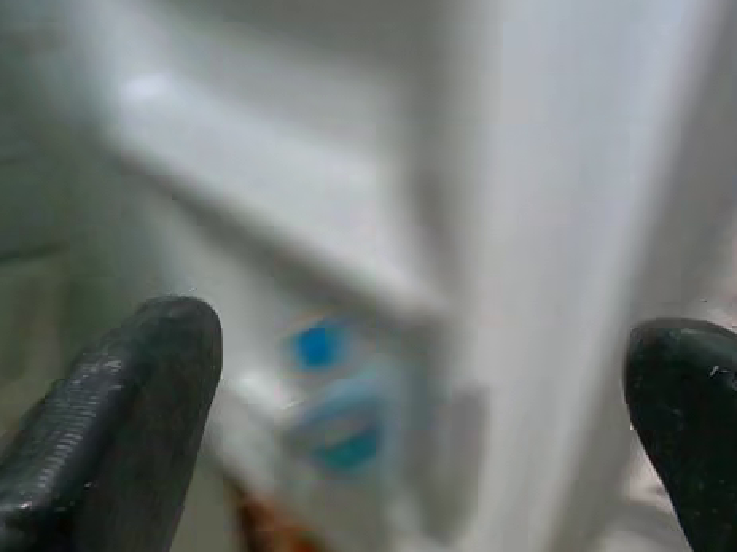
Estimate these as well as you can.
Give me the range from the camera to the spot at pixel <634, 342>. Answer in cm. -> 10.0cm
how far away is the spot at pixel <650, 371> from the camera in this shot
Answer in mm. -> 92mm
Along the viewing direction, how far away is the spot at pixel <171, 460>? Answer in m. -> 0.076m
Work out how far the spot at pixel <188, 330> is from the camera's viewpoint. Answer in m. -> 0.088m
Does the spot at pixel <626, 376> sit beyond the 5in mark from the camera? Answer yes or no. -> no
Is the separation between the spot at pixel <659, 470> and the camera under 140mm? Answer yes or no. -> yes
